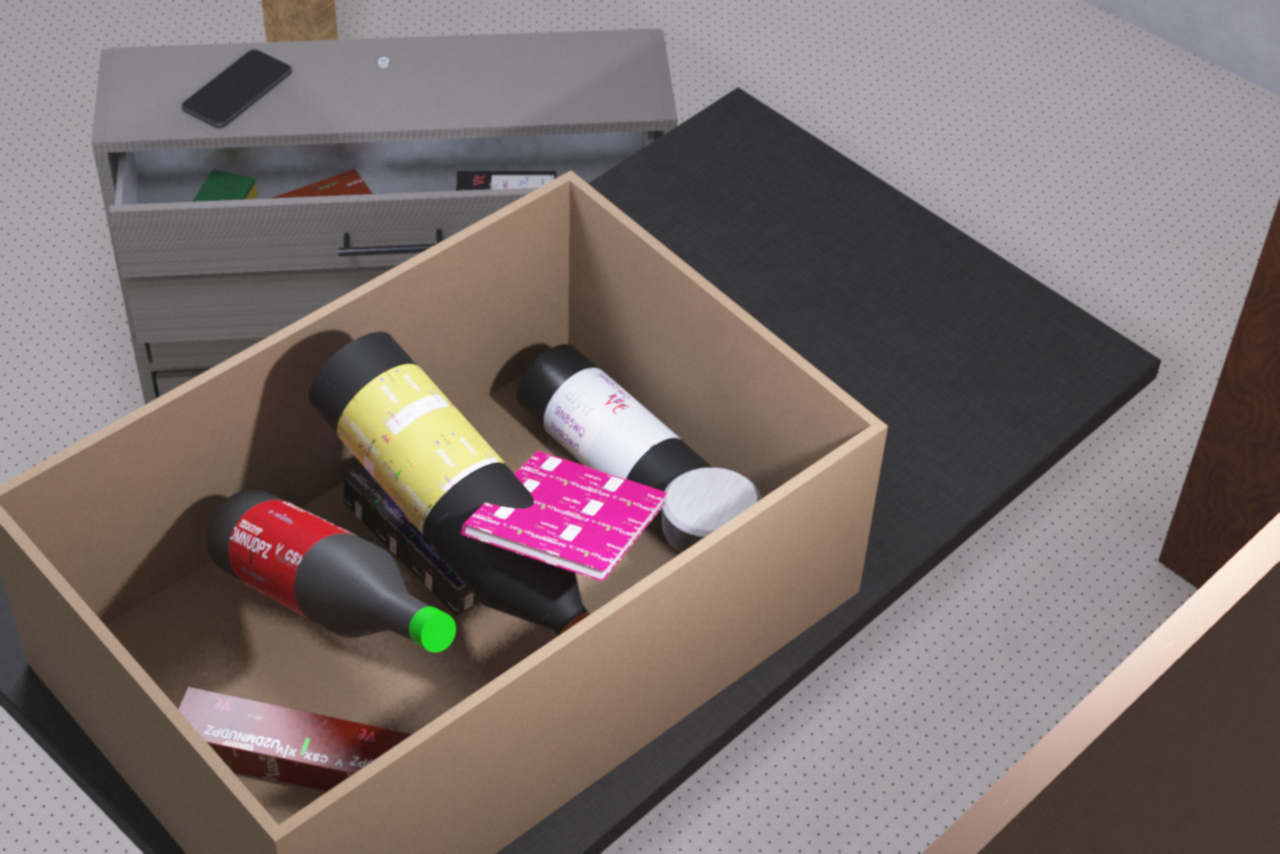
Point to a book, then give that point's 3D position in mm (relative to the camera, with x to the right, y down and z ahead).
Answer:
[570, 516], at (-55, 71, 1741)

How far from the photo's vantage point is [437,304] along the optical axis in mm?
1943

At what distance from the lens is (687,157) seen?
2.32 metres

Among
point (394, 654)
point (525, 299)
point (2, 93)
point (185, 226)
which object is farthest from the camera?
point (2, 93)

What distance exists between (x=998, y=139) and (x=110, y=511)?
2.32 metres

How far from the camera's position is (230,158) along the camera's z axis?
112.07 inches

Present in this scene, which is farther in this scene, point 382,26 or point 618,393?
point 382,26

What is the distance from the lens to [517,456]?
6.673 ft

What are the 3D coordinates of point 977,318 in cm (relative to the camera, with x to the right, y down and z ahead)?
(33.5, -10.8, 217.7)

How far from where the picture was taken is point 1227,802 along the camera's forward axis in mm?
1599

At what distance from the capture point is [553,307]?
2.07 m

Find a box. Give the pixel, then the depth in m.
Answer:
[285,739], 1.776 m

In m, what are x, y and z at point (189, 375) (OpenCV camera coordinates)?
(-0.619, -0.071, 3.014)

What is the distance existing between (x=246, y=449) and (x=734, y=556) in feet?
1.46

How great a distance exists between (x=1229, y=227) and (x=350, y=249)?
166.0 centimetres

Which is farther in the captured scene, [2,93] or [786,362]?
[2,93]

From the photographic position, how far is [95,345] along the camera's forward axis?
3.41 metres

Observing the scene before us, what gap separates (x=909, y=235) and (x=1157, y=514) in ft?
3.78

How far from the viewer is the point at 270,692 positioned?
1.85 m
